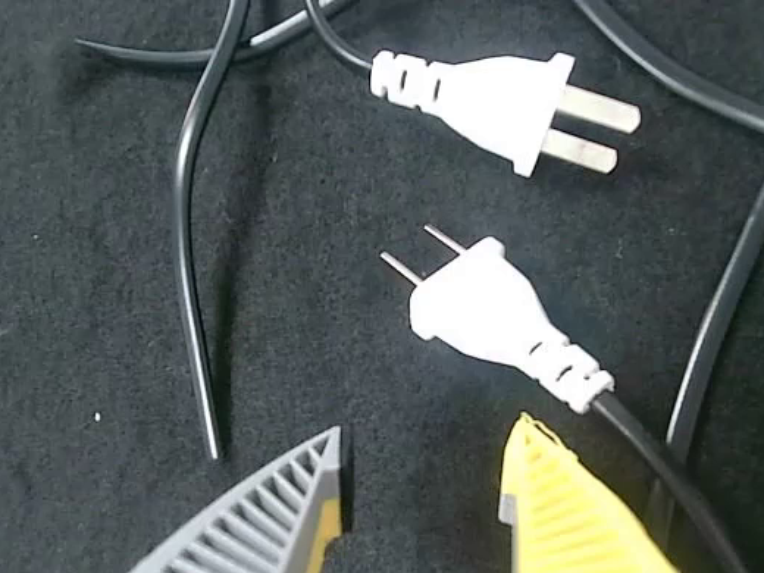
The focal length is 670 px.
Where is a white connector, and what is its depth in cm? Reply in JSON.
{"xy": [501, 102], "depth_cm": 13.1}
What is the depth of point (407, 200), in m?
0.157
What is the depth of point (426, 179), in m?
0.156
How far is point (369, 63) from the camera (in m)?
0.143
